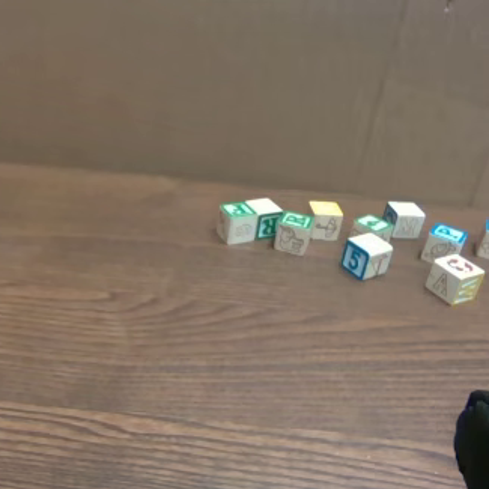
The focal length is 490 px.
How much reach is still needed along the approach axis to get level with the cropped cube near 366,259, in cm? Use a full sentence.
The approach-axis offset between the TCP and the cropped cube near 366,259 is 31.7 centimeters.
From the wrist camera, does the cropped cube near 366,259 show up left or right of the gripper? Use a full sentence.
The lateral correction needed for the cropped cube near 366,259 is to the right.
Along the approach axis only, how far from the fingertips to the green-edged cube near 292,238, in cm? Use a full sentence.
In the gripper's forward direction, the gap from the tips to the green-edged cube near 292,238 measures 35.6 centimeters.
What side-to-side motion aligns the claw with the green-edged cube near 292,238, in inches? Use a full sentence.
The lateral move that lines the hand up with the green-edged cube near 292,238 is 3.6 inches right.
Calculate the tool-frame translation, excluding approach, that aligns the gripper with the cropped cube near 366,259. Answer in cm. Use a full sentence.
The in-plane displacement from the gripper axis to the cropped cube near 366,259 amounts to 15.2 centimeters right and 13.1 centimeters down.
